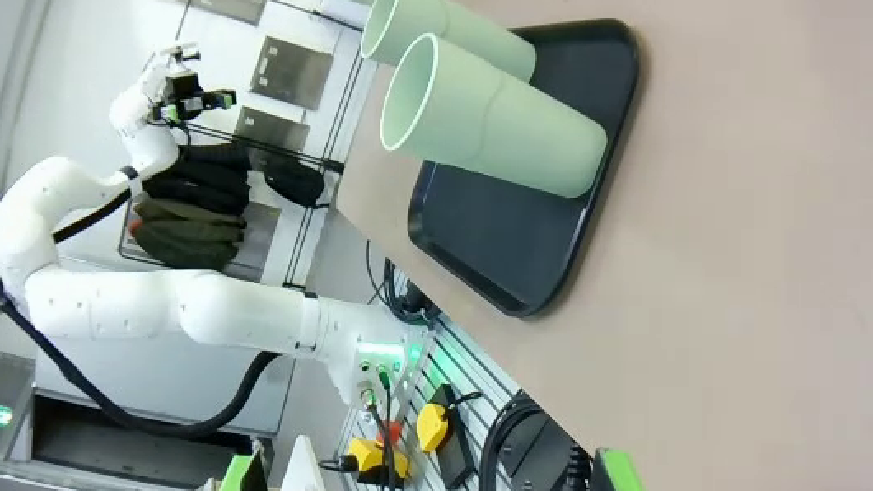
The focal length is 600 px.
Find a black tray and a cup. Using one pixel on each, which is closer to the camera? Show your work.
Black tray: pixel (504, 236), depth: about 55.0 cm
Cup: pixel (462, 112), depth: about 37.5 cm
Depths: 37.5 < 55.0
Closer to the camera: cup
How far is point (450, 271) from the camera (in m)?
0.64
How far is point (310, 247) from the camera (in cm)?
458.3
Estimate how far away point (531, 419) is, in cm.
67.2
